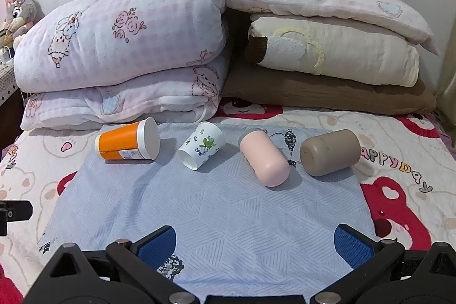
The real width of the pink cup near (x=270, y=166) is roughly 6 cm.
The white cup near (x=207, y=139) measures 6 cm across.
Comparing the light blue cloth with the orange paper cup near (x=136, y=141), the object at greater depth is the orange paper cup.
In real life, the white cup near (x=207, y=139) is about 10 cm long.
